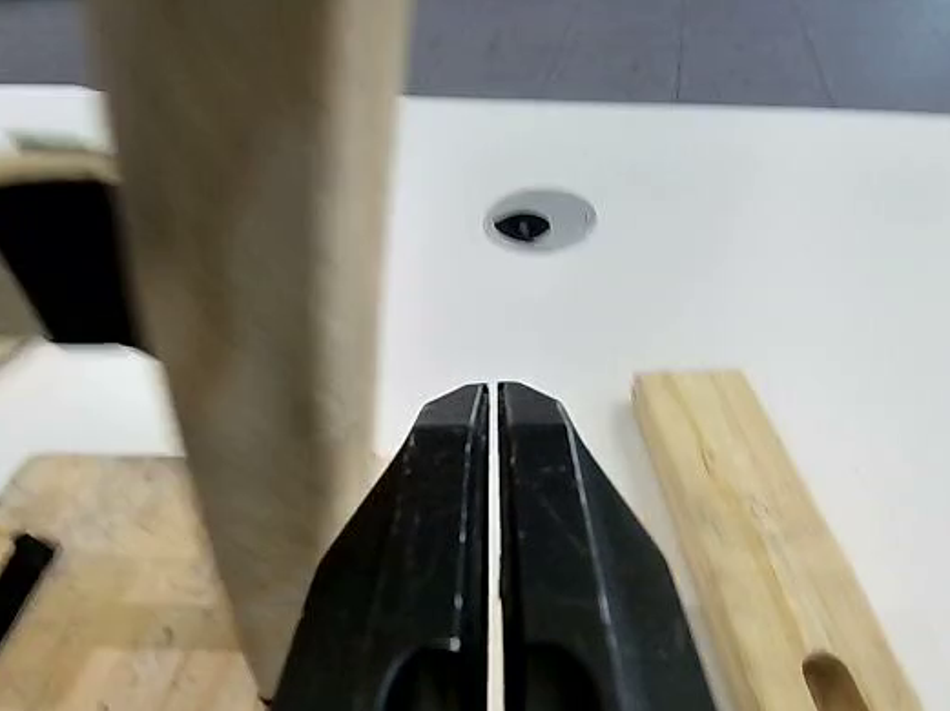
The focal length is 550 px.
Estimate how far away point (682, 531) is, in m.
0.162
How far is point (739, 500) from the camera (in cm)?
16.0
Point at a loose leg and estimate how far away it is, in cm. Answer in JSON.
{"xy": [761, 515], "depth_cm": 15.7}
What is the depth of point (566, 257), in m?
0.270
